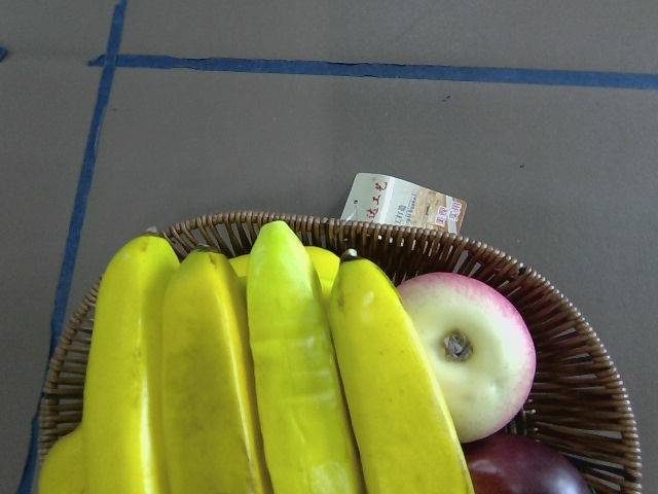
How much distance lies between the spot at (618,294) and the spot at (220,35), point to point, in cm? ~31.3 cm
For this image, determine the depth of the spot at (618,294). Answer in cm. ~28.1 cm
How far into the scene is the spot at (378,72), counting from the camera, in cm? ~32.0 cm
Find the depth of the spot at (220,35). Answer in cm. ~34.0 cm
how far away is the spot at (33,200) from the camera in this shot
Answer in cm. ~34.0 cm
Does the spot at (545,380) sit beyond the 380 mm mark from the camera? No
